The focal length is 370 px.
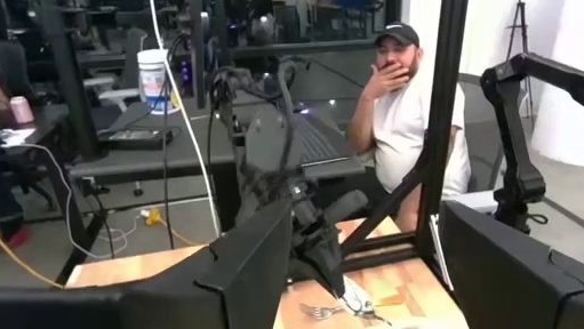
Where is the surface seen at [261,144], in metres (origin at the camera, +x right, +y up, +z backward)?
(-0.034, 0.023, -0.420)

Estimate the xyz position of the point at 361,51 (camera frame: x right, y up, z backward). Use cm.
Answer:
(70.8, 113.7, -366.0)

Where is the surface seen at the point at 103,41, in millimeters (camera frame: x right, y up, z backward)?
(-1554, 1019, -3150)

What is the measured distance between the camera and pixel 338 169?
1.064 metres

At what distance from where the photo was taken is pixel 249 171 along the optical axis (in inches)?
17.23

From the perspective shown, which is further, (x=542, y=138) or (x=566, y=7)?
(x=542, y=138)

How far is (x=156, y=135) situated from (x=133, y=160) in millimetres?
106

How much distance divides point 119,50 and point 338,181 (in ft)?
8.963

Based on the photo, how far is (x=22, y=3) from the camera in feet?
9.462

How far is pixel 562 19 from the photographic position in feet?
8.160

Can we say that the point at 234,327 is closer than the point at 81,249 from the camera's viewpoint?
Yes

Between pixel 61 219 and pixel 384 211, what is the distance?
7.954 feet

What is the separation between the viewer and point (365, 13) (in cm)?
349.6

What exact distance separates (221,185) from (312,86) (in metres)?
2.791

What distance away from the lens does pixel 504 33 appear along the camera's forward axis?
3032 mm

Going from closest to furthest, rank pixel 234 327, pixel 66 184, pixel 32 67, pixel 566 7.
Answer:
pixel 234 327, pixel 66 184, pixel 566 7, pixel 32 67

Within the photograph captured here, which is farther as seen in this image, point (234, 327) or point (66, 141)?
point (66, 141)

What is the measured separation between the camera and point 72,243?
223.1cm

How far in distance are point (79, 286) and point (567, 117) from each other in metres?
3.301

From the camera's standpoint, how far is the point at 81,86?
94.4 centimetres

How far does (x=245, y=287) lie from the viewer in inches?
2.76

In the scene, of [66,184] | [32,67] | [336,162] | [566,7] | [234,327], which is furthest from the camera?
[32,67]

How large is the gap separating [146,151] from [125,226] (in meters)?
1.516
